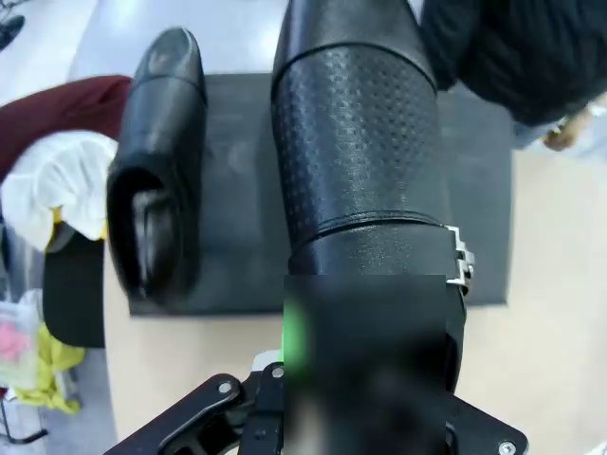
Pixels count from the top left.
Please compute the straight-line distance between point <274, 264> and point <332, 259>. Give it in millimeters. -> I'd say 248mm.
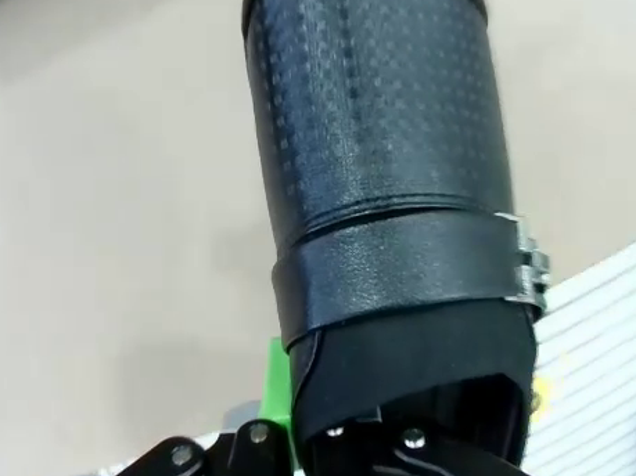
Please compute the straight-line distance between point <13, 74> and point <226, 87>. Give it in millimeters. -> I'd say 161mm.
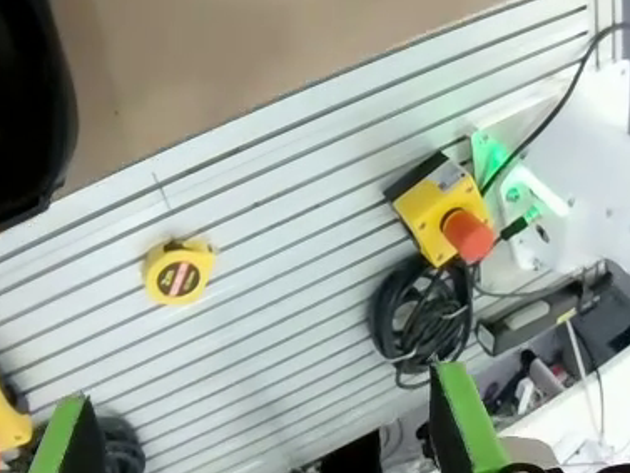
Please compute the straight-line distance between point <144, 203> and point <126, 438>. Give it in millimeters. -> I'd say 297mm.
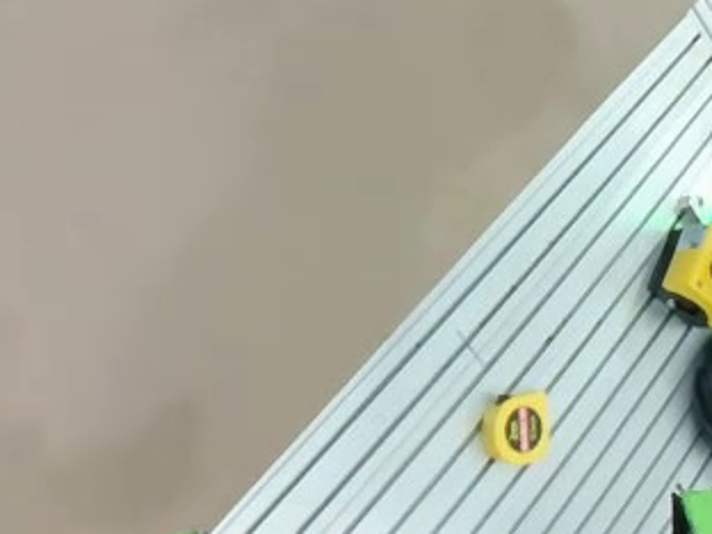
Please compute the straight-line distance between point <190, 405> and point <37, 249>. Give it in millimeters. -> I'd say 116mm.
